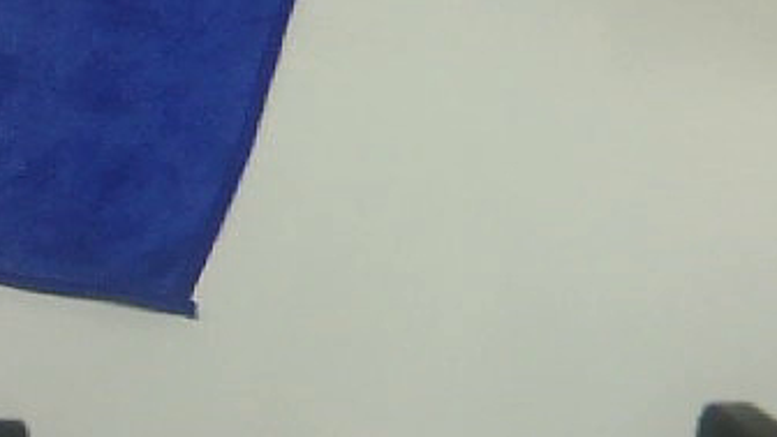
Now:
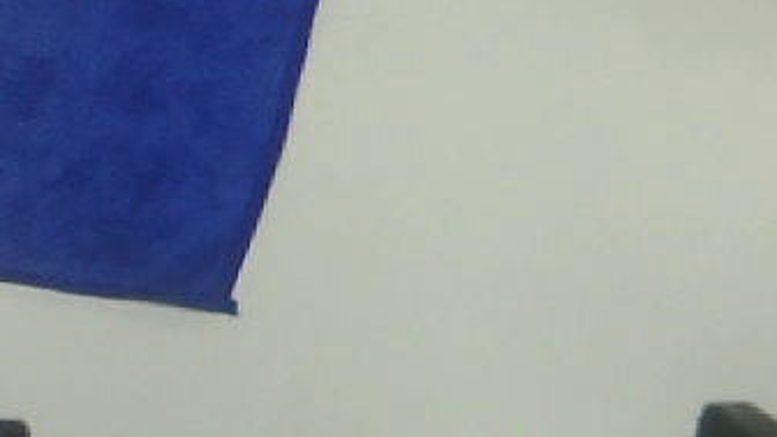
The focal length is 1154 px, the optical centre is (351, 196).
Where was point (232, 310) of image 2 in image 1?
[192, 313]
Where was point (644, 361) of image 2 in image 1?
[608, 377]
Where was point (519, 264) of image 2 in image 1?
[485, 276]
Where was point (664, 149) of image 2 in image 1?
[634, 166]
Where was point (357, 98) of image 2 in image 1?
[327, 106]
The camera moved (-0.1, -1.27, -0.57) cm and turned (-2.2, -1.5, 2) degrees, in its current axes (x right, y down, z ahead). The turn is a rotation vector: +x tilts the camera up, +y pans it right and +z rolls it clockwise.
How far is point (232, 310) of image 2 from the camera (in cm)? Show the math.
Same point in image 1: (192, 313)
Lens distortion: small
With the camera's turn undone = (192, 313) rotated by (2.2, 1.5, -2) degrees = (227, 273)
Disparity in y = 273 - 310 = -37 px
Pixels from centre = 273 - 196 = 77 px
Depth = (focal length * move down - pixels from centre * move ahead) / disparity = (1154 * (-1.27) - 77 * (-0.57)) / (-37) = (-1465.58 - (-43.89)) / (-37) = -1421.69 / (-37) = 38.4 cm
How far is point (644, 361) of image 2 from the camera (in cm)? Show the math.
Same point in image 1: (608, 377)
Lens distortion: small
With the camera's turn undone = (608, 377) rotated by (2.2, 1.5, -2) degrees = (644, 323)
Disparity in y = 323 - 361 = -38 px
Pixels from centre = 323 - 196 = 127 px
Depth = (focal length * move down - pixels from centre * move ahead) / disparity = (1154 * (-1.27) - 127 * (-0.57)) / (-38) = (-1465.58 - (-72.39)) / (-38) = -1393.19 / (-38) = 36.7 cm
